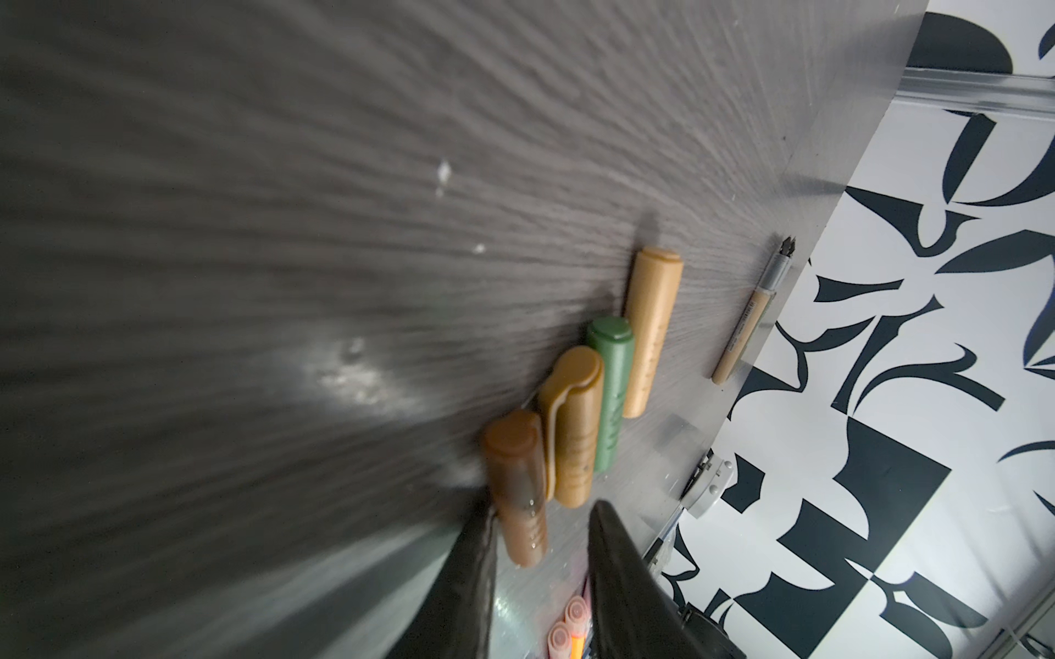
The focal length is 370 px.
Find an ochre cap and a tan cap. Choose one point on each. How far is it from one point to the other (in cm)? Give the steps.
Ochre cap: pixel (573, 427), depth ≈ 8.8 cm
Tan cap: pixel (650, 331), depth ≈ 10.4 cm
Offset across the image ≈ 3.1 cm
Depth offset = 10.4 - 8.8 = 1.6 cm
Straight-line distance = √(offset across the image² + depth offset²) = √(3.1² + 1.6²) = 3.5 cm
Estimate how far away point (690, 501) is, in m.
0.621
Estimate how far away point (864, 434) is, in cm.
62.0
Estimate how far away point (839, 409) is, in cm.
63.8
